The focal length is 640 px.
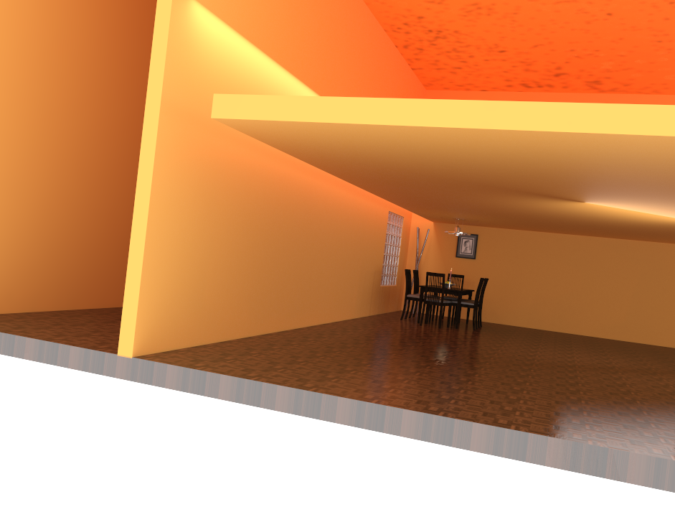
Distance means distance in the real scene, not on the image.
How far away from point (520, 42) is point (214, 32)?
5.49 metres

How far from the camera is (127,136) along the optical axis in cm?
726

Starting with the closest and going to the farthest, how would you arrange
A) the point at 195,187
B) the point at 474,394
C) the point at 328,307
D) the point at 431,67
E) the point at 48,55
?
the point at 474,394 → the point at 195,187 → the point at 48,55 → the point at 328,307 → the point at 431,67

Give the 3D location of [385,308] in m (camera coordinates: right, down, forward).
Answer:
(0.83, 0.94, 10.92)

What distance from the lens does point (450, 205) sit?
8367mm

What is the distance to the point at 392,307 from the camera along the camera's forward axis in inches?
446

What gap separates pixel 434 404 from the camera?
160 inches

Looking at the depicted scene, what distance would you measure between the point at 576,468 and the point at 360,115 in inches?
95.3

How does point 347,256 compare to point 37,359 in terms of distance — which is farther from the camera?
point 347,256

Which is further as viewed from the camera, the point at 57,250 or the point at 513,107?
the point at 57,250

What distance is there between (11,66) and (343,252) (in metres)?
4.44

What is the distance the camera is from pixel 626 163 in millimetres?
4288

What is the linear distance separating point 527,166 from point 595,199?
178 cm

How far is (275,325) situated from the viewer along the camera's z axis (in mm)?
6722

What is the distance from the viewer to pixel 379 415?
12.8ft

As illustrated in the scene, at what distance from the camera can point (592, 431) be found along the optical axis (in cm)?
379

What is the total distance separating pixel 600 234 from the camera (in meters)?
10.4

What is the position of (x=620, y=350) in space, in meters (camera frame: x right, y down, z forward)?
(4.01, 1.38, 8.97)

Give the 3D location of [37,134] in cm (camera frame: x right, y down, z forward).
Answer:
(-284, -112, 606)

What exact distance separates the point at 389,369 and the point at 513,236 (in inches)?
271

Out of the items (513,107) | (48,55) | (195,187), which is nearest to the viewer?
(513,107)

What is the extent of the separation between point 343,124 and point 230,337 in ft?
8.46

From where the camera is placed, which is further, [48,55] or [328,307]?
[328,307]
